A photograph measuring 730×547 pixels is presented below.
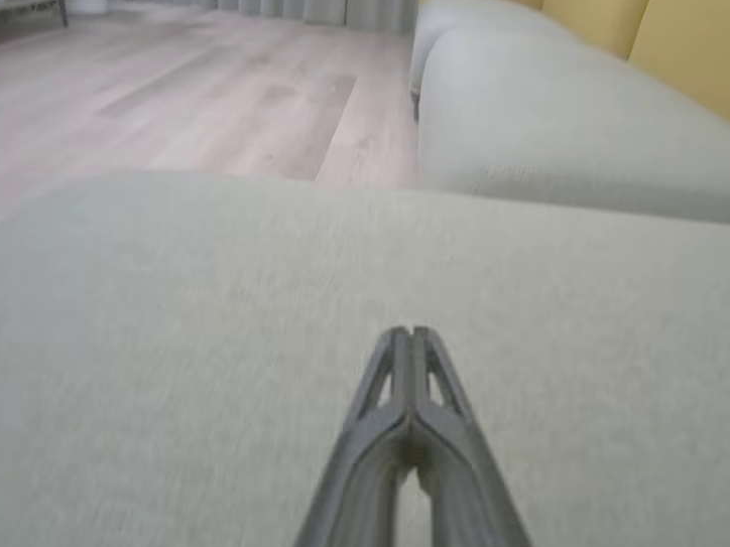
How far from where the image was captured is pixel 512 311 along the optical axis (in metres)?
0.279

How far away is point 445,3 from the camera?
2.097 m

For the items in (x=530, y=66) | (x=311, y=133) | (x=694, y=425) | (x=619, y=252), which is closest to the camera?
(x=694, y=425)

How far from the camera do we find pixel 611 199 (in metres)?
0.609

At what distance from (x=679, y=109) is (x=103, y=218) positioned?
0.937m

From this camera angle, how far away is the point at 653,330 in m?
0.269

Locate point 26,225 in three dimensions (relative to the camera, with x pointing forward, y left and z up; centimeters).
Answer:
(35.9, 23.4, 3.3)

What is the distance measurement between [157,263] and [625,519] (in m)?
0.281

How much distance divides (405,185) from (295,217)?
3.398ft

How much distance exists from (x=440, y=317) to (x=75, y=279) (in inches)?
8.28

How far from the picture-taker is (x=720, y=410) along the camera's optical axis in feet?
0.728

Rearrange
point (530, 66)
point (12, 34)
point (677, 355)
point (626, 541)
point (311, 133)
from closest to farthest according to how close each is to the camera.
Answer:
point (626, 541) < point (677, 355) < point (530, 66) < point (311, 133) < point (12, 34)

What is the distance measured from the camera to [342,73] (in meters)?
2.371

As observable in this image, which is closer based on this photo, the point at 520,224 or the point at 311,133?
the point at 520,224

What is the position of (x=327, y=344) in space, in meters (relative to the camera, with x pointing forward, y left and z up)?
(0.251, 0.019, -0.036)

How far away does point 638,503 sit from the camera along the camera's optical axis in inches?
7.21

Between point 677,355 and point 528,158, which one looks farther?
point 528,158

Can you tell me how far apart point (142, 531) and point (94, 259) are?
193mm

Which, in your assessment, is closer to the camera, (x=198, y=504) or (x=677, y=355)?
(x=198, y=504)

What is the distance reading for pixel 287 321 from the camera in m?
0.264

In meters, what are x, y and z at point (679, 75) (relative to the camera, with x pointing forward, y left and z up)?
(1.181, -0.785, 0.501)

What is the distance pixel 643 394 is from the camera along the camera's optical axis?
229mm

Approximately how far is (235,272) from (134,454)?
0.419 feet
